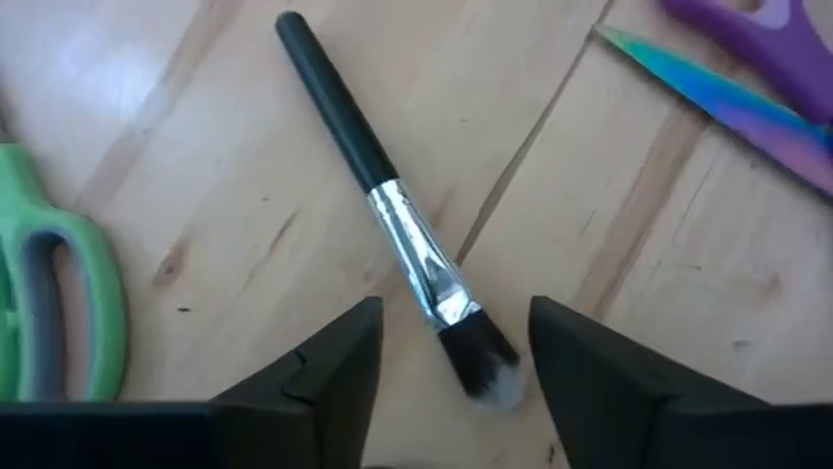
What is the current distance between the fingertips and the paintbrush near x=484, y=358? 0.7 inches
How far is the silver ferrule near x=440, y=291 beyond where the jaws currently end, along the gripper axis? 0.4 inches
